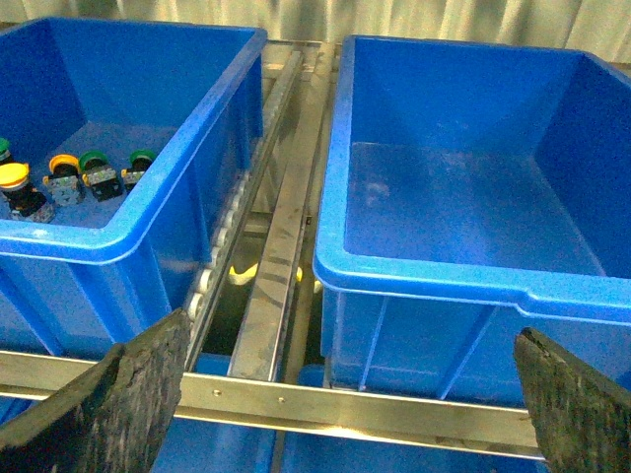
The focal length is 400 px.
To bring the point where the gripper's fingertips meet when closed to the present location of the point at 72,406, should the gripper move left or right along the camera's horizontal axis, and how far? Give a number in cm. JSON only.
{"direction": "left", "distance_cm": 5.0}

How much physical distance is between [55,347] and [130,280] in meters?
0.13

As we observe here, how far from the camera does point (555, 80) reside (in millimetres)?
589

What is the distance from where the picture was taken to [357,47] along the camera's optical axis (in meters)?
0.61

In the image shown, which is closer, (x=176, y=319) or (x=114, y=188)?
(x=176, y=319)

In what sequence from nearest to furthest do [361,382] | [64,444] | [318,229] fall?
[64,444]
[318,229]
[361,382]

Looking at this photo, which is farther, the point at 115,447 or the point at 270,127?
the point at 270,127

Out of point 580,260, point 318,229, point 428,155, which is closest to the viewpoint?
point 318,229

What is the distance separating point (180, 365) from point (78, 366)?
0.30 m

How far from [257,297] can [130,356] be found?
32.0 centimetres

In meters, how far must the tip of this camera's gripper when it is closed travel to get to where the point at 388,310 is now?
0.16

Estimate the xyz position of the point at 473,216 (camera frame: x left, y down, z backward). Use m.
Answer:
(-0.221, -0.036, -0.547)

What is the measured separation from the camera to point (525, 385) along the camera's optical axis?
95 mm

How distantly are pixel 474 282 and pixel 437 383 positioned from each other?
0.15 metres

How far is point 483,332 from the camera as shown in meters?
0.25

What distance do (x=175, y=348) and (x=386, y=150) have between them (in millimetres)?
636

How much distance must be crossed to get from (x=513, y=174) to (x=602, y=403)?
63.2 cm

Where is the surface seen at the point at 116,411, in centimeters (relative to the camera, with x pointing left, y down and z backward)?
(3.5, 3.0, -6.8)

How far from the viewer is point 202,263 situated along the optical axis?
435 millimetres

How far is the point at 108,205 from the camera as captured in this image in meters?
0.53

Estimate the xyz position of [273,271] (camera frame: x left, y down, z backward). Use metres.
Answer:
(0.045, 0.032, -0.424)

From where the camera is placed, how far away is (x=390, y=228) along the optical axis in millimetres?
527

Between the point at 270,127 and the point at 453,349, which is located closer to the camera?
the point at 453,349

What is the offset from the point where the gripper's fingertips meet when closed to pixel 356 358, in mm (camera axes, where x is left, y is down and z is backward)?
(-23, 70, -209)

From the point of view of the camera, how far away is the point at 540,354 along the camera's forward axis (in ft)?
0.29

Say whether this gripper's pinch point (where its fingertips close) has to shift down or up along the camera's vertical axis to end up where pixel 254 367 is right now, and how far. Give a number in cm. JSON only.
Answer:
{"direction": "down", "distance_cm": 8.5}

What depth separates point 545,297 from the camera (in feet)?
0.68
